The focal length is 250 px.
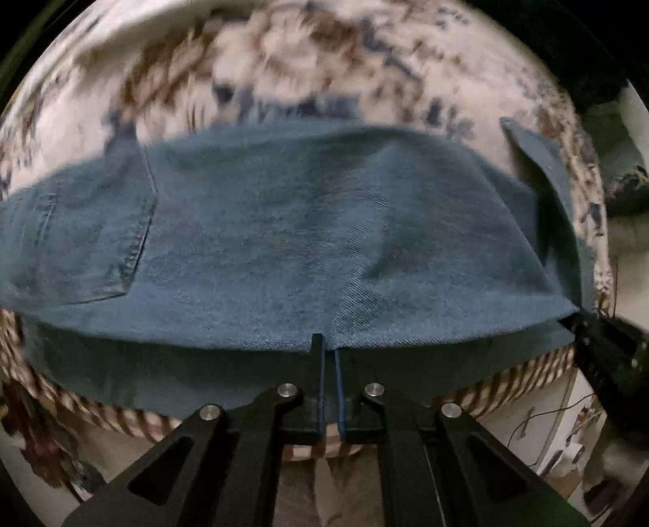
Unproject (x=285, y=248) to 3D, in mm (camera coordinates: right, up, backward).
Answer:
(-29, 19, -179)

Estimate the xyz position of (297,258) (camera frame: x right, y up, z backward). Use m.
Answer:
(-0.019, 0.011, -0.174)

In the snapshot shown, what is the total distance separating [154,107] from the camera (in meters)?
0.224

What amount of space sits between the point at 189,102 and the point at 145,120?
2.75 inches

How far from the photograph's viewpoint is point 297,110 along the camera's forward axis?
0.248 metres

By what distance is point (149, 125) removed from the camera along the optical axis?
0.743 ft

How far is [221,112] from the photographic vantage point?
0.238 meters

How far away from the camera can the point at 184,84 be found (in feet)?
0.740

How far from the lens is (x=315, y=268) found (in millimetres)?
168

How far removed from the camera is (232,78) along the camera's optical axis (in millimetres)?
234

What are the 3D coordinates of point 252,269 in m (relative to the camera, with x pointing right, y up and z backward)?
(-0.051, 0.004, -0.174)

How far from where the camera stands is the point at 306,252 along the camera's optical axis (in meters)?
0.176

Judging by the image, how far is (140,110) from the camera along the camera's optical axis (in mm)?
219
